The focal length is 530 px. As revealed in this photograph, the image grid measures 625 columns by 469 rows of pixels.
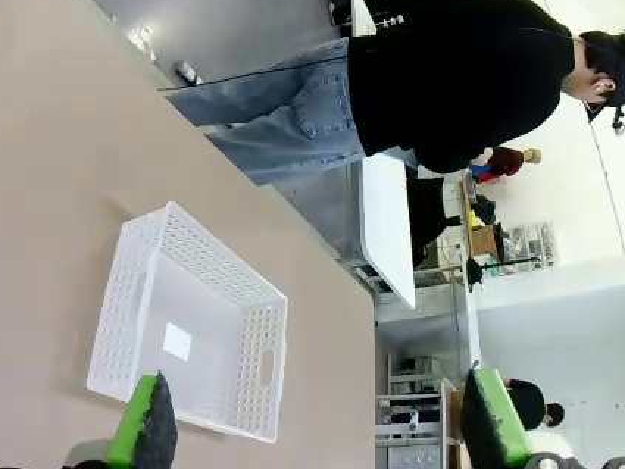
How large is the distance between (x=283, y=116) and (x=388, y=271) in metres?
0.599

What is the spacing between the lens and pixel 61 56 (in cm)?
51.4

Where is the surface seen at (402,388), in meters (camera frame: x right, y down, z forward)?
(0.736, 1.268, 4.211)

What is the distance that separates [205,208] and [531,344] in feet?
14.958

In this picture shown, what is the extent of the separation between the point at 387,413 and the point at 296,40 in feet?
8.498

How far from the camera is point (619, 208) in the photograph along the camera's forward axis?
388.6cm

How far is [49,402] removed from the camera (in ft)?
1.446

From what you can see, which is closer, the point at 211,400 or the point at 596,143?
the point at 211,400

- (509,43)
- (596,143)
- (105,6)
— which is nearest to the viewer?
(509,43)

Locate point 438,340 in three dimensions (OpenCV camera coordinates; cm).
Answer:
(106.8, 89.7, 436.3)

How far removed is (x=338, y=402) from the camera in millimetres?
1061

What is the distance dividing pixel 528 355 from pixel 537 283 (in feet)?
2.463

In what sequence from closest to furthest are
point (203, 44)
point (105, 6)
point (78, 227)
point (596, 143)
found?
point (78, 227), point (105, 6), point (203, 44), point (596, 143)

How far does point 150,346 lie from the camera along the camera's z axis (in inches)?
23.06

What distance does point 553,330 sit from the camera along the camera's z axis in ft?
14.570

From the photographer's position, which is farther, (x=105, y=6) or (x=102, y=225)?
(x=105, y=6)

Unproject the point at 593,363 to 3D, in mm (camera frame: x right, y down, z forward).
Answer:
(2553, 1189, 4296)

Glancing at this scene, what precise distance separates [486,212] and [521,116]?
3.188 m

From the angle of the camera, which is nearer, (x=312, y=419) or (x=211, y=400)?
(x=211, y=400)

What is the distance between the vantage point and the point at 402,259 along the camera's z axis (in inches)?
72.43

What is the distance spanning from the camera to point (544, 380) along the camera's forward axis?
4.448 metres

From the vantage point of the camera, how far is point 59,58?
0.511m

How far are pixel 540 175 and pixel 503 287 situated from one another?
3.308ft
